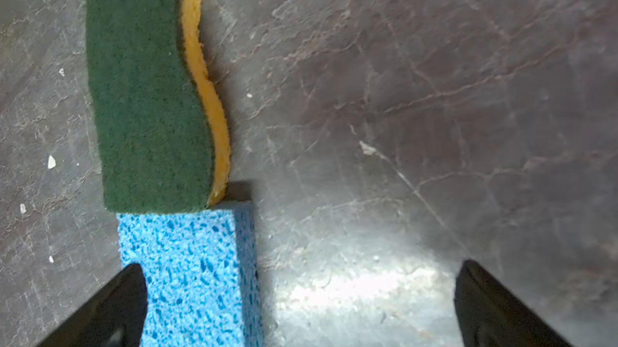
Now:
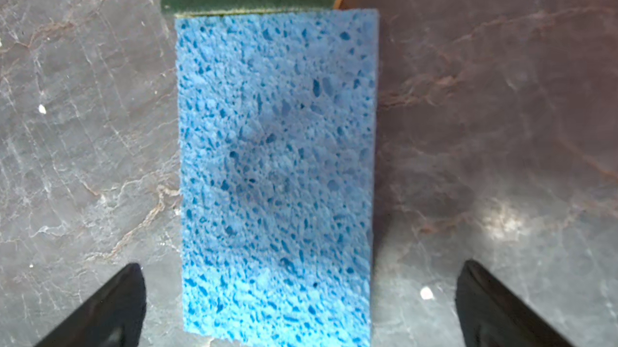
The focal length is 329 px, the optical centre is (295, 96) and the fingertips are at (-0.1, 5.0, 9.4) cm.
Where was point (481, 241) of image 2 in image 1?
out of view
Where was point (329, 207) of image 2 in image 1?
out of view
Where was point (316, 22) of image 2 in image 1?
[197, 218]
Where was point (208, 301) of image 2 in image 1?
out of view
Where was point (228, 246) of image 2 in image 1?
out of view
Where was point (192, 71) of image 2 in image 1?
[128, 248]
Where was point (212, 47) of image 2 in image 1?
[139, 231]
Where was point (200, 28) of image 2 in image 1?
[131, 218]
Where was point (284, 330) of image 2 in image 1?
out of view
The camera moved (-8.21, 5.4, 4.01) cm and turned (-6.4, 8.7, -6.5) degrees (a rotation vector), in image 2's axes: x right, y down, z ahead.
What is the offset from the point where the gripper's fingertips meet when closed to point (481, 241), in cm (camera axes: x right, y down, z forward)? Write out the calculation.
In image 1: out of view, so can't triangulate
Depth: about 11.9 cm
Right of the camera: about 6.8 cm
Down from the camera: about 4.9 cm
From the fingertips = (right, down, depth) - fingertips = (6.8, 4.9, 11.9) - (-0.1, 5.0, 9.4) = (6.9, -0.1, 2.5) cm
Would closing now pinch that exact spot? no
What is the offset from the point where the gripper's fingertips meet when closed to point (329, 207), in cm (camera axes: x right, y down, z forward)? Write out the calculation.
In image 1: out of view, so can't triangulate
Depth: about 11.6 cm
Right of the camera: about 1.2 cm
Down from the camera: about 3.7 cm
From the fingertips = (right, down, depth) - fingertips = (1.2, 3.7, 11.6) - (-0.1, 5.0, 9.4) = (1.3, -1.3, 2.2) cm
Would closing now pinch that exact spot? no
